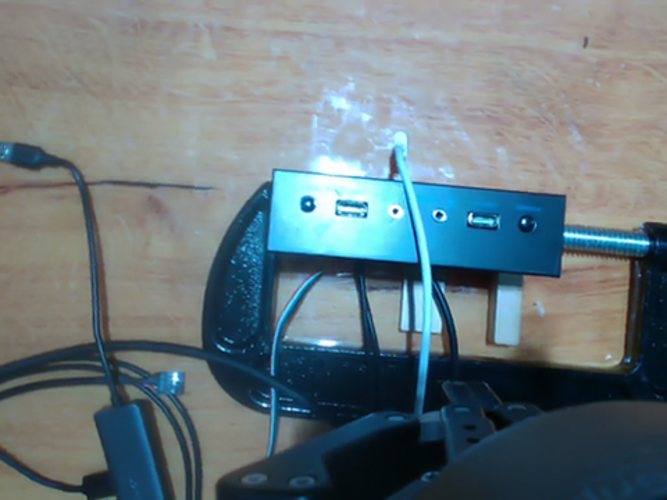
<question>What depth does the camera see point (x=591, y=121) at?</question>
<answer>394 millimetres.</answer>
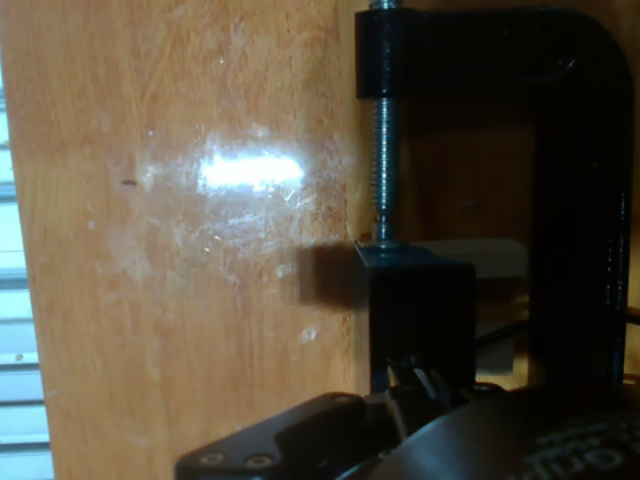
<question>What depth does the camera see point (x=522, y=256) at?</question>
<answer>294 millimetres.</answer>
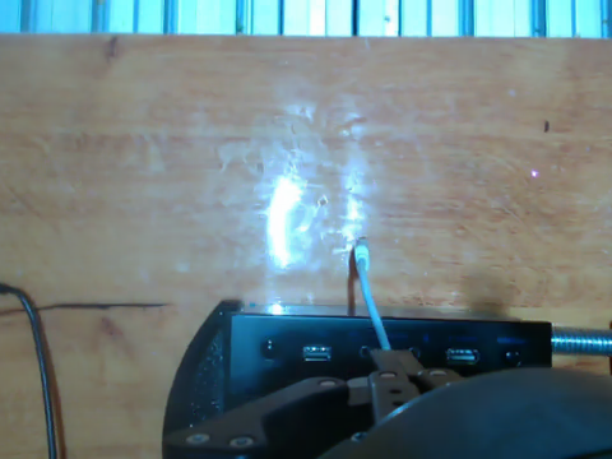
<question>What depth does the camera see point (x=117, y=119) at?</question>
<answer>351 millimetres.</answer>
